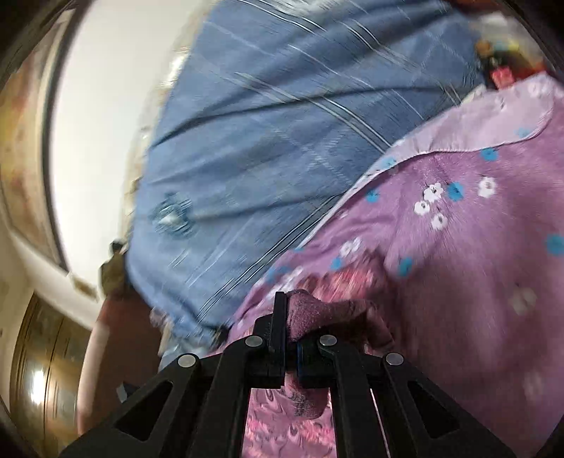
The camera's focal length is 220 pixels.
The blue bedsheet at (264, 141) vs the purple cloth at (458, 247), which is nearer the lens?
Options: the blue bedsheet | the purple cloth
Answer:
the purple cloth
Tell me the distance between point (126, 365) and the blue bedsheet at (264, 141).
Options: 766.8 cm | 102.0 cm | 199.9 cm | 391.5 cm
Answer:
102.0 cm
Let me know the depth of point (217, 206).
Options: 20.8 cm | 40.7 cm | 10.6 cm
Answer:
40.7 cm
How far off is point (193, 161) from whoever took this picture?
Options: 56.2 cm | 37.4 cm | 84.6 cm
Answer:
37.4 cm
Which has the larger distance to the camera, point (126, 365) or point (353, 116)?
Options: point (353, 116) | point (126, 365)
Answer:
point (126, 365)
Which object, point (157, 113) or point (219, 144), has more distance to the camera?
Options: point (219, 144) | point (157, 113)
Answer:
point (157, 113)
